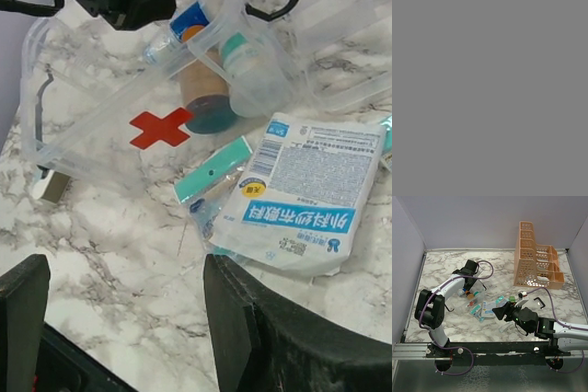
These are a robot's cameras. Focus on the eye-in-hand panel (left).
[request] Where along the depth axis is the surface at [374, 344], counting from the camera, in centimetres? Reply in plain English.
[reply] About 7.6 centimeters from the camera.
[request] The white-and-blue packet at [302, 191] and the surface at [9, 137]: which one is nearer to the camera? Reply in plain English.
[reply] The white-and-blue packet at [302, 191], by the look of it.
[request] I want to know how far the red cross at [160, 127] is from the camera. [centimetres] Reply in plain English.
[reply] Estimated at 33.9 centimeters.
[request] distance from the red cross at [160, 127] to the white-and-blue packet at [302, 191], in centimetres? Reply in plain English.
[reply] Roughly 11.7 centimeters in a straight line.
